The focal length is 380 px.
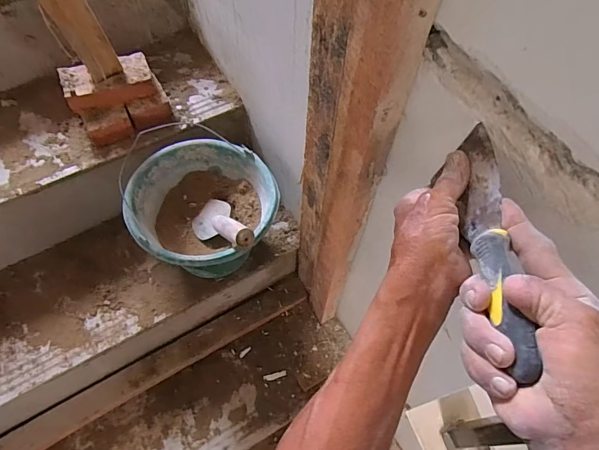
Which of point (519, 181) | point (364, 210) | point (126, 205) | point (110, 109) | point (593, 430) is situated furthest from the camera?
point (110, 109)

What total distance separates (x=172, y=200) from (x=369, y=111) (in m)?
0.503

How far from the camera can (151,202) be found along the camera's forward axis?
72.6 centimetres

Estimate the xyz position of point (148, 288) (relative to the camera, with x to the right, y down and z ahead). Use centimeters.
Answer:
(-30.9, 12.9, 76.4)

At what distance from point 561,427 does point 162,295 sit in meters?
0.688

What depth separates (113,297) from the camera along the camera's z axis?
750 millimetres

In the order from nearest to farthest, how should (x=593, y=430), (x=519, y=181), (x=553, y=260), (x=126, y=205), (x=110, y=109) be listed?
(x=593, y=430)
(x=553, y=260)
(x=519, y=181)
(x=126, y=205)
(x=110, y=109)

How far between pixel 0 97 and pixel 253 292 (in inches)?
26.08

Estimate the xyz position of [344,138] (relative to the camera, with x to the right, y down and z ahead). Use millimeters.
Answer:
(51, -99, 454)

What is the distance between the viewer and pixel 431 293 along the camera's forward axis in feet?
0.951

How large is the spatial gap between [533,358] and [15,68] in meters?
0.989

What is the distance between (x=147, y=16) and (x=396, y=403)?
35.33 inches

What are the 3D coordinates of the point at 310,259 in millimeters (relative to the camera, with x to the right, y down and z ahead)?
(21, 70, 759)

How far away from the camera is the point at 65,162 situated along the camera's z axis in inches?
28.09

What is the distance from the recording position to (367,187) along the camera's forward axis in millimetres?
489

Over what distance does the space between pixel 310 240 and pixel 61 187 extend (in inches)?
19.02

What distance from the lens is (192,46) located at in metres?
0.898

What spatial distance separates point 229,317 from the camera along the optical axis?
34.21 inches

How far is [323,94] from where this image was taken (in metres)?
0.448

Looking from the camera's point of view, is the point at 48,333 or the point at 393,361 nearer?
the point at 393,361

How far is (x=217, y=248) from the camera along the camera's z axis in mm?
747

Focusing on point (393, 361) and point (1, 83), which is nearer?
point (393, 361)

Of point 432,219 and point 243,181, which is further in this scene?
point 243,181
